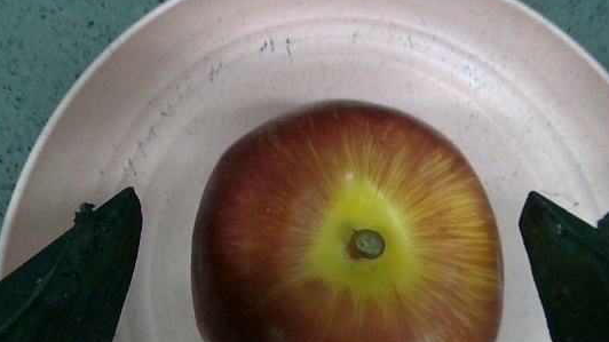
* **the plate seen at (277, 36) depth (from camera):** 179mm
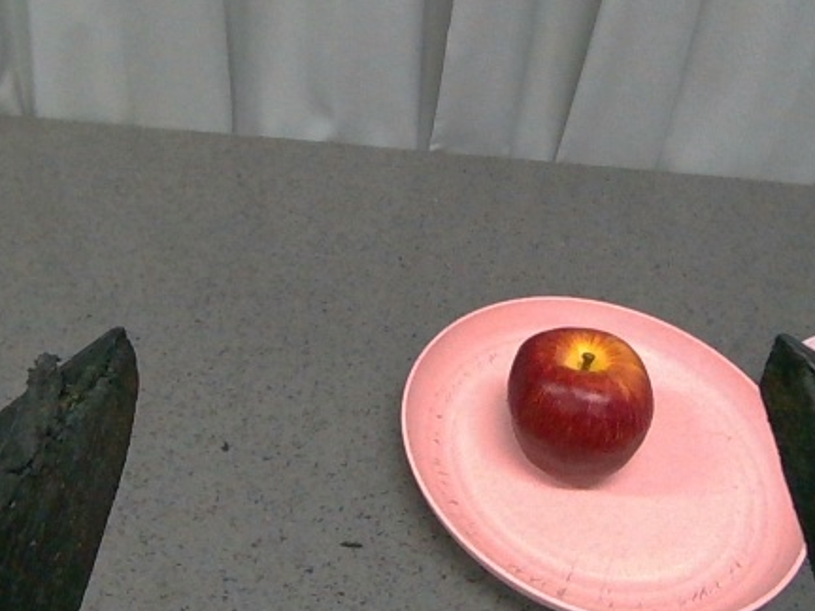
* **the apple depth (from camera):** 389mm
